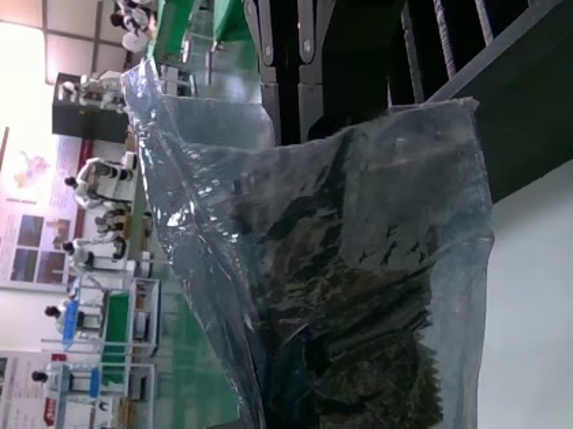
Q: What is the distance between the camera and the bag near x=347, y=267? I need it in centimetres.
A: roughly 17.3 cm
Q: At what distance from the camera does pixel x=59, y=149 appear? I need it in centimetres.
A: roughly 774.9 cm
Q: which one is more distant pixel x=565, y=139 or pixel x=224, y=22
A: pixel x=224, y=22
